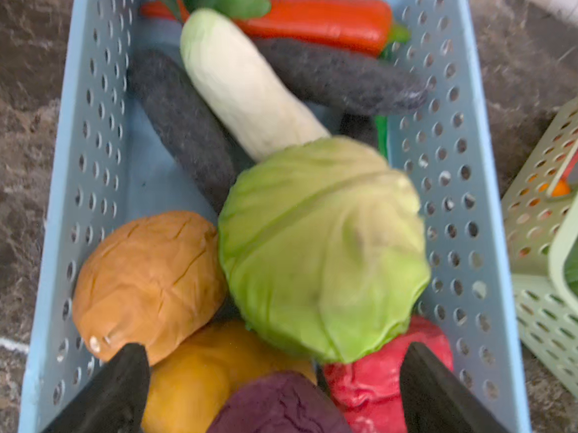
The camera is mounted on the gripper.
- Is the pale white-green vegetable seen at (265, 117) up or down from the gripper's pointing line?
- up
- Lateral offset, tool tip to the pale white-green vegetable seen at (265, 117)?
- 0.2 centimeters to the left
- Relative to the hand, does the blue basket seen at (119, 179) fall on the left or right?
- left
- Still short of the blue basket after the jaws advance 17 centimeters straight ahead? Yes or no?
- no
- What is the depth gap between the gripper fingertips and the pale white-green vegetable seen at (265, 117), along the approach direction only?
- 12.7 centimeters
